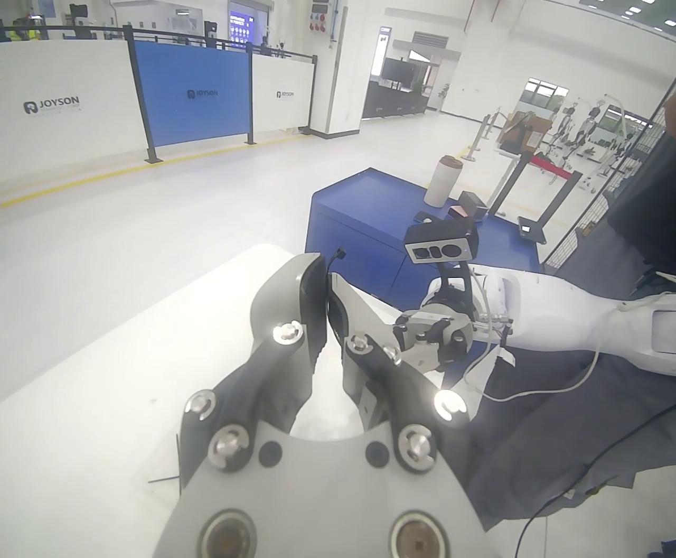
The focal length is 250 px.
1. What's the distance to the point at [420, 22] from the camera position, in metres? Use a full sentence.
The camera depth at the point at [420, 22] is 4.82 m.
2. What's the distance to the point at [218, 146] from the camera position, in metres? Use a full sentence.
The camera depth at the point at [218, 146] is 3.24 m.
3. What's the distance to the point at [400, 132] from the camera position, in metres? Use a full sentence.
The camera depth at the point at [400, 132] is 5.05 m.
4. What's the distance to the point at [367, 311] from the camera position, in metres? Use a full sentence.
The camera depth at the point at [367, 311] is 0.10 m.
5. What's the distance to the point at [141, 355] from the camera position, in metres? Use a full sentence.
The camera depth at the point at [141, 355] is 0.45 m.
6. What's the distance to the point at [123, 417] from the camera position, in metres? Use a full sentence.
The camera depth at the point at [123, 417] is 0.37 m.
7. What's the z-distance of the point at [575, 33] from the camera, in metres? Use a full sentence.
Seen from the camera, the point at [575, 33] lies at a depth of 3.99 m.
